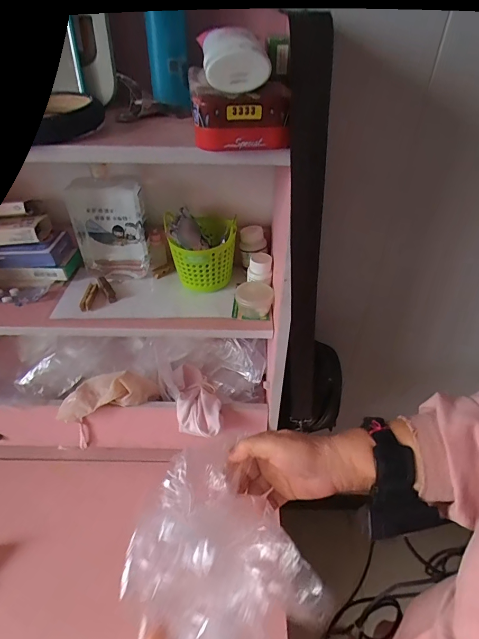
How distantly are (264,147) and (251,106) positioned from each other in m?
0.035

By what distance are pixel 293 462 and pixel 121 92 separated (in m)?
0.457

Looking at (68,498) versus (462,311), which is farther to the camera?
(462,311)

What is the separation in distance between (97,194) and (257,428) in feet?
1.450

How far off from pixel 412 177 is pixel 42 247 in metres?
0.545

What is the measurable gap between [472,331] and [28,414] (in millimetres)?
862

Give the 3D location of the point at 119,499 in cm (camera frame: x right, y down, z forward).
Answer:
(-19.3, 28.9, 58.7)

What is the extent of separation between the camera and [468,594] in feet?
0.797

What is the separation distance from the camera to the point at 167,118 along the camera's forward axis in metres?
0.416

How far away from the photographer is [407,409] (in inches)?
37.25

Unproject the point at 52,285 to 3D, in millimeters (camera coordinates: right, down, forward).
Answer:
(-302, -54, 588)

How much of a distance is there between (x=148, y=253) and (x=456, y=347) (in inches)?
27.01

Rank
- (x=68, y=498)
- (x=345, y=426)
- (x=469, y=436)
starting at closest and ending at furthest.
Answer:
(x=469, y=436) → (x=68, y=498) → (x=345, y=426)

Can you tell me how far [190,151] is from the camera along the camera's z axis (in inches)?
13.17

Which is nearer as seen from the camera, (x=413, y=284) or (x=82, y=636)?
(x=82, y=636)

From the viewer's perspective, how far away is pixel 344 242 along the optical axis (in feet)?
2.312

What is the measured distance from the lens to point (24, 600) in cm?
49.0

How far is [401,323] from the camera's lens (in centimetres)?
82.2

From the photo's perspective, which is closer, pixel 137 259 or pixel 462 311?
pixel 137 259

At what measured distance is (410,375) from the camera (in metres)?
0.909

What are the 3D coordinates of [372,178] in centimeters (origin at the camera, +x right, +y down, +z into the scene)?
(20.1, -21.2, 55.0)

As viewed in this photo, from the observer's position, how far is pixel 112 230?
585mm

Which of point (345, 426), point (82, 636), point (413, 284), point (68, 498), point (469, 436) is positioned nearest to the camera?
point (469, 436)
